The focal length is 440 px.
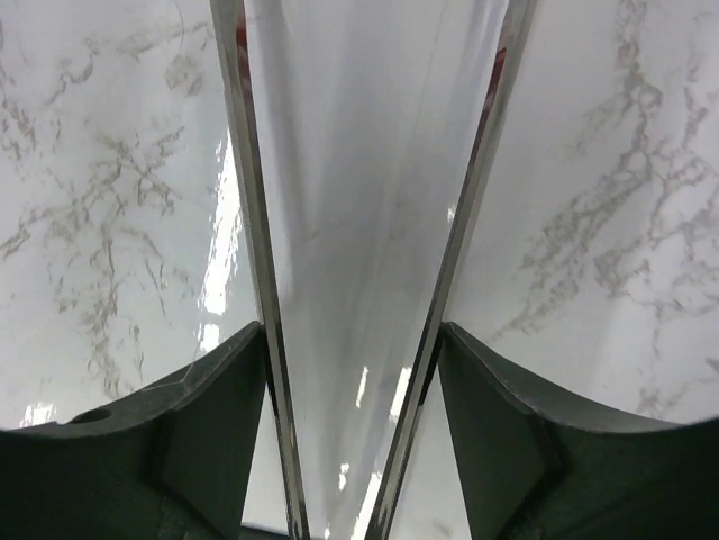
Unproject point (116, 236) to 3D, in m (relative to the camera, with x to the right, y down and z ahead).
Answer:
(-0.086, -0.012, 0.156)

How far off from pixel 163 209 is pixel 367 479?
0.130m

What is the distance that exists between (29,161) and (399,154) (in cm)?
12.8

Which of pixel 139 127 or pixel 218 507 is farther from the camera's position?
pixel 139 127

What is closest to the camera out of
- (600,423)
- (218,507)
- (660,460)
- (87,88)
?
(660,460)

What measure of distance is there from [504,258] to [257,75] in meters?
0.105

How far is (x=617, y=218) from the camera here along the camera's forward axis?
5.99 inches

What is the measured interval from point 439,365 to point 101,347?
12.7cm

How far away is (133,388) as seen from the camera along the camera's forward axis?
0.555 feet

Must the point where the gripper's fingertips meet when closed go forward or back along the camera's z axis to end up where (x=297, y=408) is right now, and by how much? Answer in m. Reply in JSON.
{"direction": "forward", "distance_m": 0.021}

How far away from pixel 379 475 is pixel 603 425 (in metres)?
0.129

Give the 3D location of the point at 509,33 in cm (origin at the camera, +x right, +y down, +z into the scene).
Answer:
(4.9, -7.6, 14.0)

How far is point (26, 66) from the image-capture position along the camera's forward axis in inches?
5.69

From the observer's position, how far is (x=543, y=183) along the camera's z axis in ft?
0.492

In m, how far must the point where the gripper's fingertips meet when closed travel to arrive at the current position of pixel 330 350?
0.020

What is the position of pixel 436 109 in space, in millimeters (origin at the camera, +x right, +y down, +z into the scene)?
(26, -53, 145)

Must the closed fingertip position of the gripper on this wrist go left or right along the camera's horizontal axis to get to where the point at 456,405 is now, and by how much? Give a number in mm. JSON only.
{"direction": "right", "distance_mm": 30}

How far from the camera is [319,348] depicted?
16.4cm

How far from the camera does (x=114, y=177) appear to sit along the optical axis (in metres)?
0.152

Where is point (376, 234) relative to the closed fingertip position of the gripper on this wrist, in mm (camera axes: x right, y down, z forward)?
(9, -34, 6)

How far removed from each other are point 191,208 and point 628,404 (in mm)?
179

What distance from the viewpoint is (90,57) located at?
143 mm

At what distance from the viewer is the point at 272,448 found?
17.4 cm

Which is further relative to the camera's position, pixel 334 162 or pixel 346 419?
pixel 346 419

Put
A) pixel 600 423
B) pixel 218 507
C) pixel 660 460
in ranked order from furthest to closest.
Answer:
pixel 218 507 → pixel 600 423 → pixel 660 460

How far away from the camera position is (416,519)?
0.591 feet

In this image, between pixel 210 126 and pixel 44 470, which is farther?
pixel 210 126
